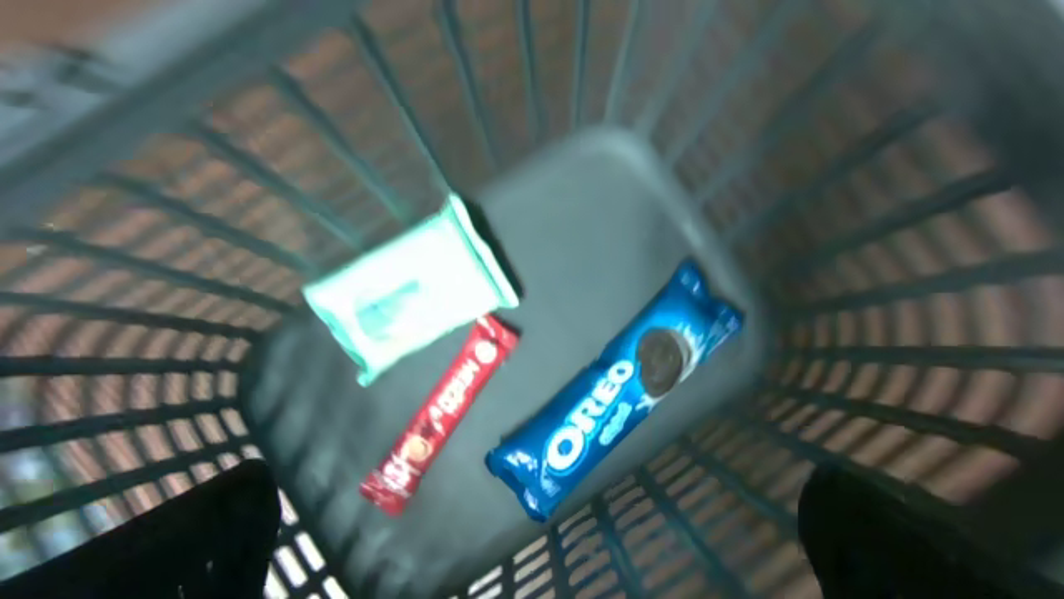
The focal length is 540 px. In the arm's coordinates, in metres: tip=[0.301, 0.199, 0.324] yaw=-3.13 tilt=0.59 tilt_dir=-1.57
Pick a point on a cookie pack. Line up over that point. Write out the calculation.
Cookie pack: pixel (615, 415)
Going straight down, the gripper lands at: (531, 404)
Error right in the image ≈ 0.057 m
Error up in the image ≈ -0.006 m
Image right, in the arm's axes = (cos(yaw), sin(yaw)) = (cos(-3.13), sin(-3.13)) = (-1.000, -0.012)
Image up, in the arm's axes = (-sin(yaw), cos(yaw)) = (0.012, -1.000)
Move = error right * image right + error up * image up = 0.057 * (-1.000, -0.012) + (-0.006) * (0.012, -1.000) = (-0.057, 0.005) m
New position = tip + move = (0.301, 0.199) + (-0.057, 0.005) = (0.244, 0.204) m
Length of the move = sqrt((-0.057)^2 + 0.005^2) = 0.057 m
Already lined up (within 0.02 m)? 0.057 >= 0.02, so no
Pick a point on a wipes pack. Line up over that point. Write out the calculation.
Wipes pack: pixel (408, 292)
Going straight down, the gripper lands at: (531, 404)
Error right in the image ≈ -0.087 m
Error up in the image ≈ 0.077 m
Image right, in the arm's axes = (cos(yaw), sin(yaw)) = (cos(-3.13), sin(-3.13)) = (-1.000, -0.012)
Image up, in the arm's axes = (-sin(yaw), cos(yaw)) = (0.012, -1.000)
Move = error right * image right + error up * image up = -0.087 * (-1.000, -0.012) + 0.077 * (0.012, -1.000) = (0.088, -0.076) m
New position = tip + move = (0.301, 0.199) + (0.088, -0.076) = (0.389, 0.123) m
Length of the move = sqrt(0.088^2 + (-0.076)^2) = 0.116 m
Already lined up (within 0.02 m)? 0.116 >= 0.02, so no
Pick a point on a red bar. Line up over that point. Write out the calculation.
Red bar: pixel (443, 415)
Going straight down, the gripper lands at: (531, 404)
Error right in the image ≈ -0.063 m
Error up in the image ≈ -0.008 m
Image right, in the arm's axes = (cos(yaw), sin(yaw)) = (cos(-3.13), sin(-3.13)) = (-1.000, -0.012)
Image up, in the arm's axes = (-sin(yaw), cos(yaw)) = (0.012, -1.000)
Move = error right * image right + error up * image up = -0.063 * (-1.000, -0.012) + (-0.008) * (0.012, -1.000) = (0.063, 0.009) m
New position = tip + move = (0.301, 0.199) + (0.063, 0.009) = (0.364, 0.208) m
Length of the move = sqrt(0.063^2 + 0.009^2) = 0.064 m
Already lined up (within 0.02 m)? 0.064 >= 0.02, so no
